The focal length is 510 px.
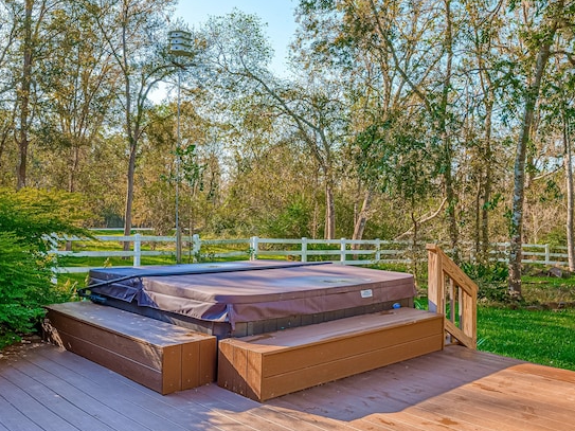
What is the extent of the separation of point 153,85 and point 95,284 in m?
11.3

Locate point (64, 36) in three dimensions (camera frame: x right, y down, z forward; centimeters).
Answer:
(-550, -440, 1254)

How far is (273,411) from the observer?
2844mm

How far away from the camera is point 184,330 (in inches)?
136

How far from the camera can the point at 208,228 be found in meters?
14.5

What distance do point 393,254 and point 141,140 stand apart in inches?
369

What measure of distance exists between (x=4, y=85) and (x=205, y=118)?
16.9ft

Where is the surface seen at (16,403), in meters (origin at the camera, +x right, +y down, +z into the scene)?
(-1.50, 1.04, 2.82)

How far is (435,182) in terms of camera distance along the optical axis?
8929 millimetres

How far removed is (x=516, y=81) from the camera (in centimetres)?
780

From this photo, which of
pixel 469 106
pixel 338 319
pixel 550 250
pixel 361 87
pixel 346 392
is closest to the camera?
pixel 346 392

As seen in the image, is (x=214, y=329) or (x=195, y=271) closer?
(x=214, y=329)

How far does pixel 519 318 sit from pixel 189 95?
1071 centimetres

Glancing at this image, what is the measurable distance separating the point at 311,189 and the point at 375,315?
1018 cm

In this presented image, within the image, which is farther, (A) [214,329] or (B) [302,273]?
(B) [302,273]

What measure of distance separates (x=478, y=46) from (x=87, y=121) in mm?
11368

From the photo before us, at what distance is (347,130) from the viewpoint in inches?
490

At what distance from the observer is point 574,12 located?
296 inches

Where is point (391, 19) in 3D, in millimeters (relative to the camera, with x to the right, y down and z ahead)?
(2081, -3928, 10241)

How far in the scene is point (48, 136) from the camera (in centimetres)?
1302

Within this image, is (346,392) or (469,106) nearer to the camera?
(346,392)

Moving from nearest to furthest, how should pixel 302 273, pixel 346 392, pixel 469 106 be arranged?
pixel 346 392
pixel 302 273
pixel 469 106

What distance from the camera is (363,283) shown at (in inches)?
167
